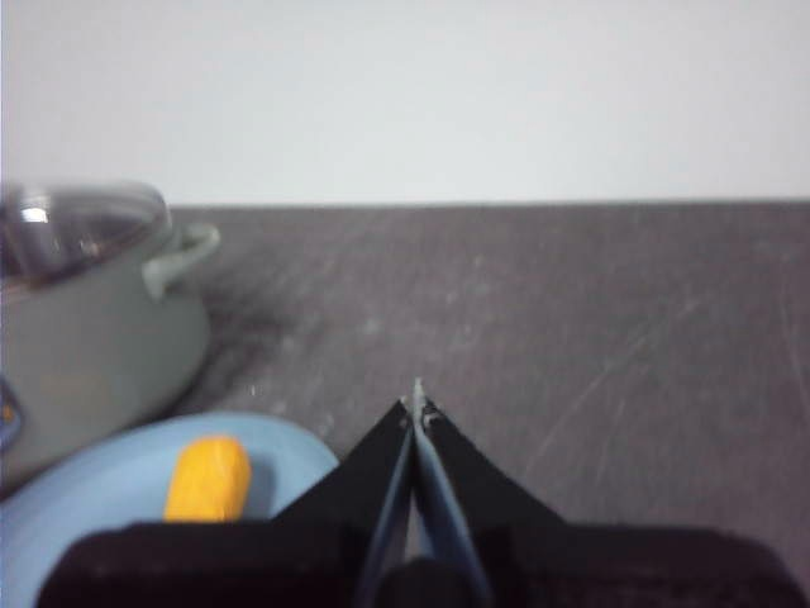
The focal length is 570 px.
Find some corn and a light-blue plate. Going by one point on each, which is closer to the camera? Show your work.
Corn: at (209, 487), depth ≈ 29.9 cm
Light-blue plate: at (114, 484), depth ≈ 34.7 cm
Compare the depths: 29.9 < 34.7
Closer: corn
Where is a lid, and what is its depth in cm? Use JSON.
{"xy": [60, 231], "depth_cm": 47.4}
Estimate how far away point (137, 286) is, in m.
0.357
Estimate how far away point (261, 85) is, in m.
0.760
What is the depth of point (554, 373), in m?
0.426
